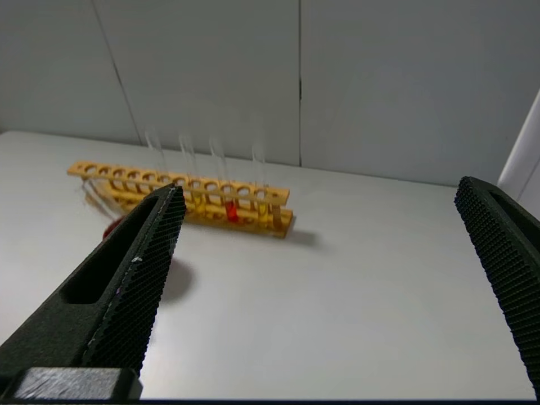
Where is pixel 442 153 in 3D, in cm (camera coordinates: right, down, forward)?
(33.4, -9.5, 68.9)

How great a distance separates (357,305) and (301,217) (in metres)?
0.204

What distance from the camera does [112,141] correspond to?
0.918m

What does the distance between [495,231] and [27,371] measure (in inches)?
4.40

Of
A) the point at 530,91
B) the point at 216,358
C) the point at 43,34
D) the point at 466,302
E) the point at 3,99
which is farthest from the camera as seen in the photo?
the point at 3,99

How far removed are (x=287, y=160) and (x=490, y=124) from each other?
39.8cm

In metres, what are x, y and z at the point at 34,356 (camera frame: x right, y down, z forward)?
(-0.043, 0.028, 0.068)

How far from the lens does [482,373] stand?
453 mm

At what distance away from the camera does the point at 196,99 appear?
0.767m

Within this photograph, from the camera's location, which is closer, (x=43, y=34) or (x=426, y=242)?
(x=426, y=242)

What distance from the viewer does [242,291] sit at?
572mm

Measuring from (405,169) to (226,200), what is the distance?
36.9 cm

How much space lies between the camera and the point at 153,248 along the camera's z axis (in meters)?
0.100

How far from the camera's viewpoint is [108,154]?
0.882m

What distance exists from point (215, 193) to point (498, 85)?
1.648ft

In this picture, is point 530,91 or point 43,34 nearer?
point 530,91

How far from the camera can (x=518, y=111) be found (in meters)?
0.601

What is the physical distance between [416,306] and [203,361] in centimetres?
31.7

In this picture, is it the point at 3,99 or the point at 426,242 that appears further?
the point at 3,99

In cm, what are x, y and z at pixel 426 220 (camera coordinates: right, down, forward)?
(29.2, 3.3, 66.5)

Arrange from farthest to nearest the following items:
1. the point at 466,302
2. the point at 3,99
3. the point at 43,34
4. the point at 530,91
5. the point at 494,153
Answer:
the point at 3,99 → the point at 43,34 → the point at 494,153 → the point at 530,91 → the point at 466,302

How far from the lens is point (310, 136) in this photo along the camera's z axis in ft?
2.445

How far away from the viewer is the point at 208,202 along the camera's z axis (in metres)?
0.696
